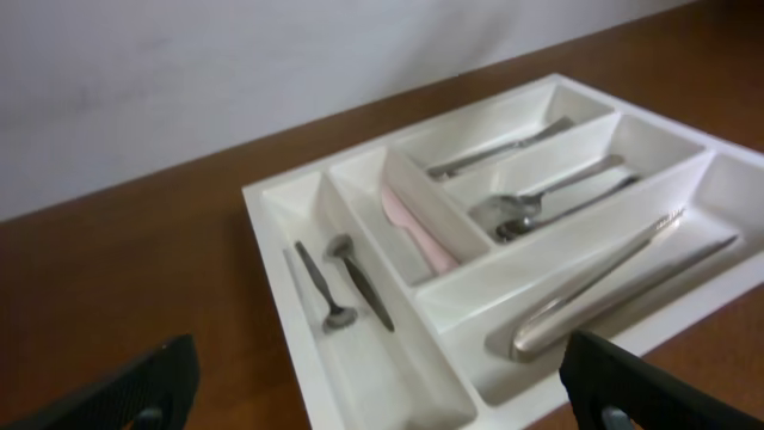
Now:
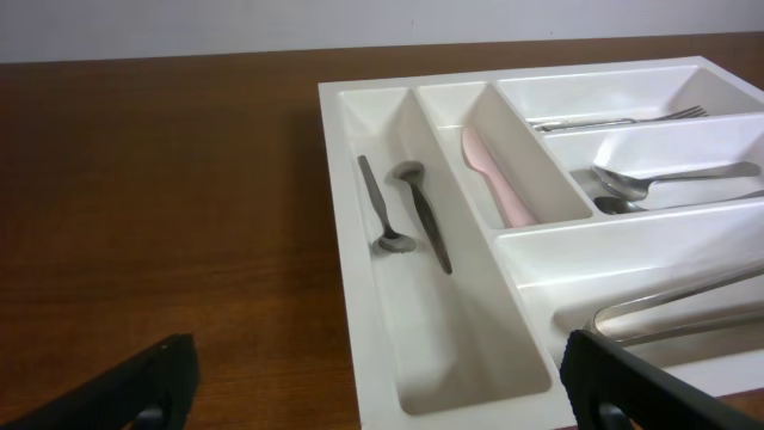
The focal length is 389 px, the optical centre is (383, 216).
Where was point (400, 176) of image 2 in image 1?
[333, 252]
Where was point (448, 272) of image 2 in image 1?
[391, 331]
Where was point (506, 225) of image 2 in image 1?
[432, 272]
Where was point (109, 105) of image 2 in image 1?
[51, 258]
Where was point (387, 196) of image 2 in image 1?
[327, 274]
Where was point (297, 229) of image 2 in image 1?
[254, 330]
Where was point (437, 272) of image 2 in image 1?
[382, 334]
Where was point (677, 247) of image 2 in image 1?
[568, 251]
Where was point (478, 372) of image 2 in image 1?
[432, 412]
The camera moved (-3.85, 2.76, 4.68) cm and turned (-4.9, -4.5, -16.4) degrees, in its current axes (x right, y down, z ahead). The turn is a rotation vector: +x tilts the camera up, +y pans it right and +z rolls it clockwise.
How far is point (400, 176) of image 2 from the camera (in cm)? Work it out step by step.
Match in image 1: (333, 252)
Lens distortion: small
Without the rotation = (333, 252) rotated by (4.9, 4.5, 16.4) degrees = (360, 208)
Parallax in x = 360 − 400 = -40 px
Pixels from centre = 360 − 383 = -23 px
Depth = (focal length × move right − pixels from centre × move ahead) / parallax = (389 × (-3.85) − (-23) × 4.68) / (-40) = (-1497.65 − (-107.64)) / (-40) = -1390.01 / (-40) = 34.8 cm
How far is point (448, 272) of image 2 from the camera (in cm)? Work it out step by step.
Match in image 1: (391, 331)
Lens distortion: small
Without the rotation = (391, 331) rotated by (4.9, 4.5, 16.4) degrees = (393, 298)
Parallax in x = 393 − 448 = -55 px
Pixels from centre = 393 − 383 = 10 px
Depth = (focal length × move right − pixels from centre × move ahead) / parallax = (389 × (-3.85) − 10 × 4.68) / (-55) = (-1497.65 − 46.8) / (-55) = -1544.45 / (-55) = 28.1 cm
